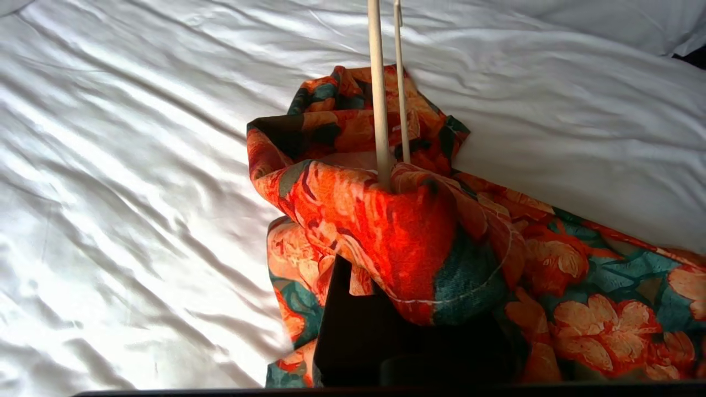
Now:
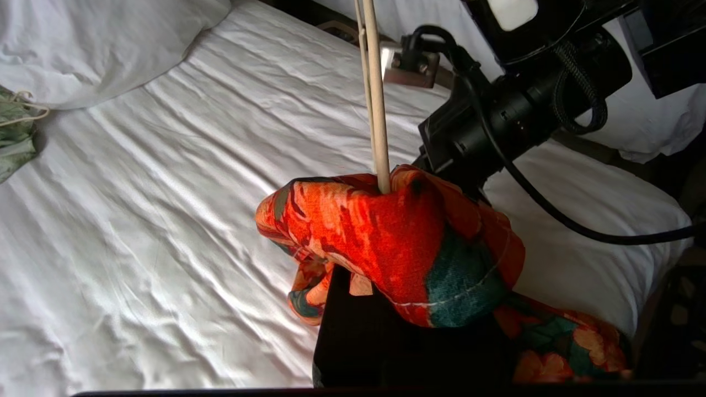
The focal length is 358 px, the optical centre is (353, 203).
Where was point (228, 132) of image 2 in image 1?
[142, 61]
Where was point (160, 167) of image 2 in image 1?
[47, 117]
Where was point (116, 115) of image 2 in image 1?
out of view
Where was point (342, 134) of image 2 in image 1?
[301, 48]
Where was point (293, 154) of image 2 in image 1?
[236, 80]
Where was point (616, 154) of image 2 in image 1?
hidden
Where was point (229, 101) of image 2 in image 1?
[142, 22]
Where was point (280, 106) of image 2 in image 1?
[213, 21]
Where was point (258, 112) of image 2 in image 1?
[184, 32]
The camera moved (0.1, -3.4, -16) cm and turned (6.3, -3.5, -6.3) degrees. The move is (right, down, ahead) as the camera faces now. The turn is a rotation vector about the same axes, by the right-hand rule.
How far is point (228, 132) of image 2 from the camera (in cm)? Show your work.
Same point in image 1: (142, 61)
Lens distortion: small
With the camera's turn undone = (142, 61) rotated by (-6.3, 3.5, 6.3) degrees = (191, 89)
Disparity in y = 89 − 132 = -43 px
Pixels from centre = 89 − 203 = -114 px
Depth = (focal length × move down − pixels from centre × move ahead) / disparity = (358 × (-3.4) − (-114) × (-16)) / (-43) = (-1217.2 − 1824) / (-43) = -3041.2 / (-43) = 70.7 cm
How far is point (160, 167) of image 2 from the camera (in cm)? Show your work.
Same point in image 1: (47, 117)
Lens distortion: small
With the camera's turn undone = (47, 117) rotated by (-6.3, 3.5, 6.3) degrees = (98, 131)
Disparity in x = 98 − 160 = -62 px
Pixels from centre = 98 − 353 = -255 px
Depth = (focal length × move right − pixels from centre × move ahead) / disparity = (358 × 0.1 − (-255) × (-16)) / (-62) = (35.8 − 4080) / (-62) = -4044.2 / (-62) = 65.2 cm
